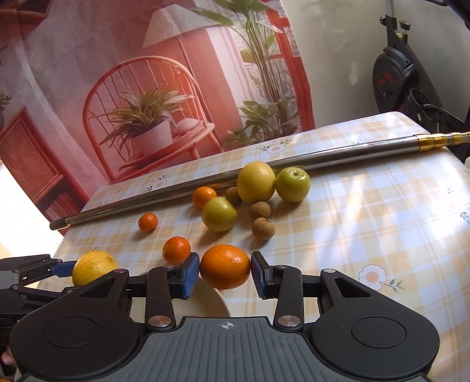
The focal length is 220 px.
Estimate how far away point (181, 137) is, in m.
0.73
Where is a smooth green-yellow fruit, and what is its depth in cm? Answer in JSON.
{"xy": [219, 214], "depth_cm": 27.7}
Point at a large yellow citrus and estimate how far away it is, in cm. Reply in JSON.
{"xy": [257, 178], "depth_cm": 28.3}
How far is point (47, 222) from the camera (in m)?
0.63
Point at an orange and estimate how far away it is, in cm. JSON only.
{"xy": [224, 267], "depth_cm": 12.9}
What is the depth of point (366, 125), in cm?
36.6
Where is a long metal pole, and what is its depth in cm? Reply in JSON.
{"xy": [332, 161], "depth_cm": 29.7}
